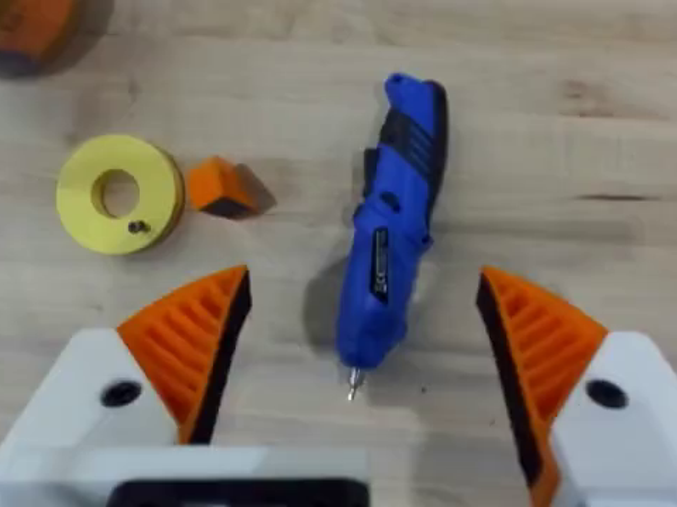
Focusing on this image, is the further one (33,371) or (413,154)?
(33,371)

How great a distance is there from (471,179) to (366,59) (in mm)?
119

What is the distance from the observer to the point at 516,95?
1.229 ft

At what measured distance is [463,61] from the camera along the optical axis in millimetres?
377

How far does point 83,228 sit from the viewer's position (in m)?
0.380

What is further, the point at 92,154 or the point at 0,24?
the point at 92,154

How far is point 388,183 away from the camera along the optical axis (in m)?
0.343

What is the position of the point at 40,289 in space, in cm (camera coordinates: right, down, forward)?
(-22.8, 2.7, 39.9)

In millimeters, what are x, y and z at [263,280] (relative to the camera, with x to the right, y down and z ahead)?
(-56, 20, 387)

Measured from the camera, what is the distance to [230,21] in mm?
390

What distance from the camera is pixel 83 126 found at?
1.302ft

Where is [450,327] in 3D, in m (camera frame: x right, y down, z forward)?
(0.082, 0.054, 0.378)

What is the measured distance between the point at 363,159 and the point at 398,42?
9.1 cm

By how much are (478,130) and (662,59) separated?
141 millimetres

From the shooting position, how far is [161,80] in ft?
1.289

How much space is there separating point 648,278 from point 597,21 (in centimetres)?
19.1

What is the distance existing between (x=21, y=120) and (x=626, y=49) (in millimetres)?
457

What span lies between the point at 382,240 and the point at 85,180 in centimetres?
22.3

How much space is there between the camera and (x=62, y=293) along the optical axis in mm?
398

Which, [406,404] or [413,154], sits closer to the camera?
[413,154]

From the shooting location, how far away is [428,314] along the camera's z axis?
0.379 metres
